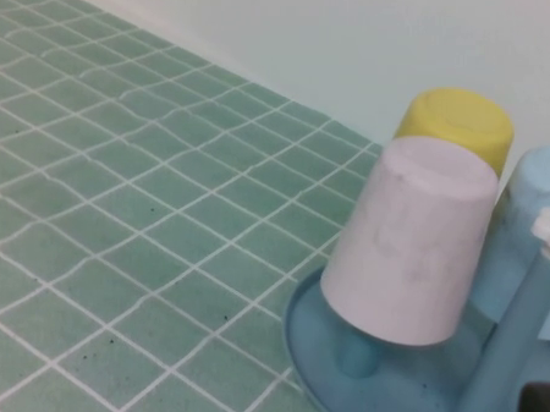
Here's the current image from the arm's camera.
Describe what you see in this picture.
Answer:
Pink, yellow and light blue cups sit upside down on a blue holder, next to a green tiled surface with white grid lines and a plain pale wall behind.
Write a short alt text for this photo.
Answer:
Colorful upside-down cups on a blue rack beside a green tiled surface.
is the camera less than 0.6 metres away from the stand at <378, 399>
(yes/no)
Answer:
Yes
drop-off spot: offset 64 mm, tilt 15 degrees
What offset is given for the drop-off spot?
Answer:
64 mm
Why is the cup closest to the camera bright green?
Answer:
It isn't green; the closest cup is pale pink.
